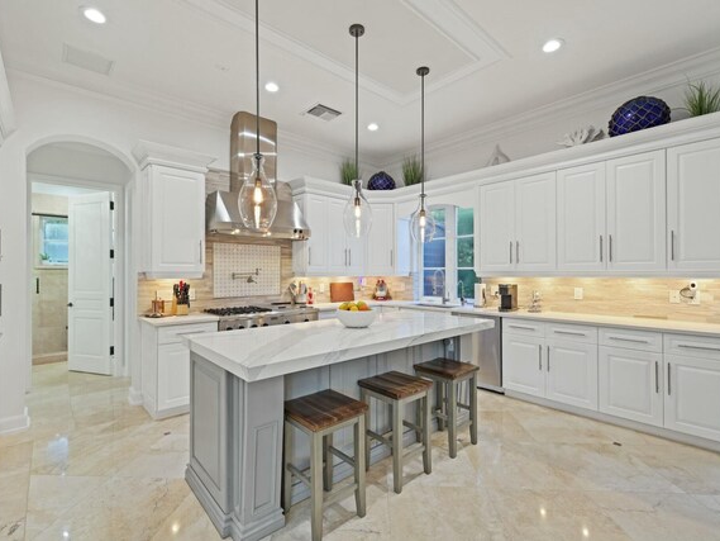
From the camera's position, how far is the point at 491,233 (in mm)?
4566

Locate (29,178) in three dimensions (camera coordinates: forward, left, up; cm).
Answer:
(406, 353, 99)

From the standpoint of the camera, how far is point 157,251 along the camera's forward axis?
3723mm

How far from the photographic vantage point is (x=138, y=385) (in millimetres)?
3966

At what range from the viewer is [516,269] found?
4.32 m

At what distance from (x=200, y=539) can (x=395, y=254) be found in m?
4.20

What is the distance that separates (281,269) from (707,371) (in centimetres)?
430

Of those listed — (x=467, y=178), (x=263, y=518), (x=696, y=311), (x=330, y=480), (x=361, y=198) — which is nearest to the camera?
(x=263, y=518)

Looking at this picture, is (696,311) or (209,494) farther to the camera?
(696,311)

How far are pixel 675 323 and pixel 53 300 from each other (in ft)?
25.7

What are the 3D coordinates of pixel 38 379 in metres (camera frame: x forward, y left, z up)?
(4.79, 4.05, -1.37)

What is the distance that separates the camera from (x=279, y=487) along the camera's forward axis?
6.81 feet

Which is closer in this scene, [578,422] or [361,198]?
[361,198]

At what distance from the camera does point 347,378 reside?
8.63 feet

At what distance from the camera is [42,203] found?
584cm

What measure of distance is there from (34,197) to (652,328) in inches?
311

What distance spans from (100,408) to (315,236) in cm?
297

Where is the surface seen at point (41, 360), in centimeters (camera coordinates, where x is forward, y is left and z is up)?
(559, 468, -132)

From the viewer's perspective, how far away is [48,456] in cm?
281

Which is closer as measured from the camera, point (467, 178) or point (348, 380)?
point (348, 380)

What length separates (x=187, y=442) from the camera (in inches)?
121

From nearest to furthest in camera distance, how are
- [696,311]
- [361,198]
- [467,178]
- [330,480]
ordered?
[330,480] < [361,198] < [696,311] < [467,178]

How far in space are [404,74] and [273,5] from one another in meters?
1.38
